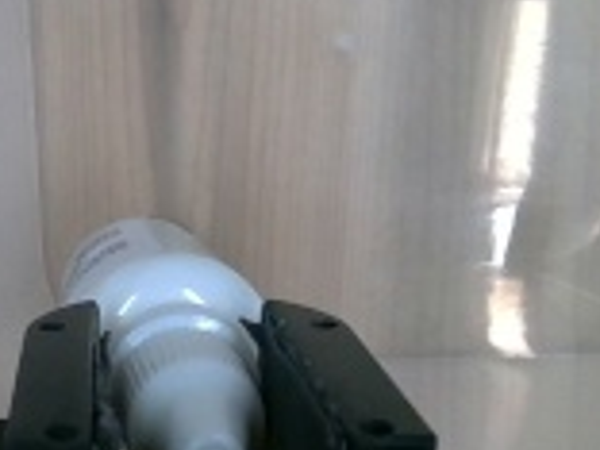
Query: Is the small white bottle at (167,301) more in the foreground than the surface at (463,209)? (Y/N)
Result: Y
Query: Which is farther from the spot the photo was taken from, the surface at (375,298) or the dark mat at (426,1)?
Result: Can't see any dark mat
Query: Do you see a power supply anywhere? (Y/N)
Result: N
